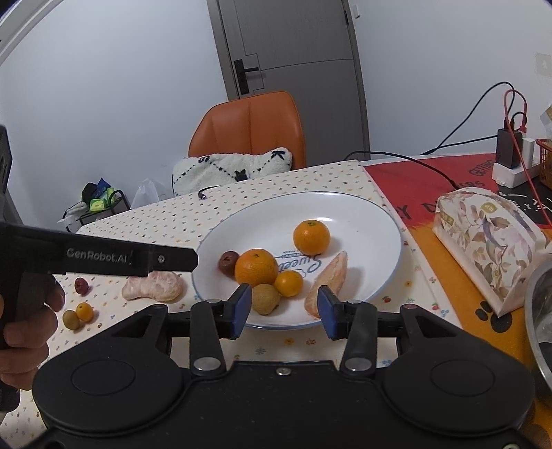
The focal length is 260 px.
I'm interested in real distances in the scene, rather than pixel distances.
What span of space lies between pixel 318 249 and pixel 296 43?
160.5 cm

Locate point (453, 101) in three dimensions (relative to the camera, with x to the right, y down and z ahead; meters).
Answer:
(0.605, -0.448, 0.685)

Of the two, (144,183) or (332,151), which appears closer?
(144,183)

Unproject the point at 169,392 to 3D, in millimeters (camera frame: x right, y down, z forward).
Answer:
(-24, 35, 43)

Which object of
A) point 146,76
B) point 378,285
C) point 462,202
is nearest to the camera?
point 378,285

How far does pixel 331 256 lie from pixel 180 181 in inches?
30.70

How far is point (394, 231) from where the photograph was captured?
0.754 feet

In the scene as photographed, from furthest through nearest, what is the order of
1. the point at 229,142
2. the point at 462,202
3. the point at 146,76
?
the point at 146,76 → the point at 229,142 → the point at 462,202

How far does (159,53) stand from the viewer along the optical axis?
1.28 meters

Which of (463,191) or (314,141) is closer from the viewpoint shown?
(463,191)

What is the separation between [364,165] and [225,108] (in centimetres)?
68.1

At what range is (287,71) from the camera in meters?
1.44

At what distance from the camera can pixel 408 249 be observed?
25.3cm

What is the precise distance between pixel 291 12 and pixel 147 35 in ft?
3.18

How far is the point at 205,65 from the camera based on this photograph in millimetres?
1371

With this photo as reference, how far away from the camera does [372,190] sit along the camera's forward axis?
38.0 centimetres

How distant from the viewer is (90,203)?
160.0cm

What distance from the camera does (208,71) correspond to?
1.40 m

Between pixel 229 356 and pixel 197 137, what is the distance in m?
0.92

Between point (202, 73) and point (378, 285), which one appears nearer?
point (378, 285)

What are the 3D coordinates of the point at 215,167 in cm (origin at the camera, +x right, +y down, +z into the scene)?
(-23.5, -20.9, 85.6)

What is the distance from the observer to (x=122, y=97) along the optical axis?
4.565 ft

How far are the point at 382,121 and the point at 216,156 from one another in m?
1.05
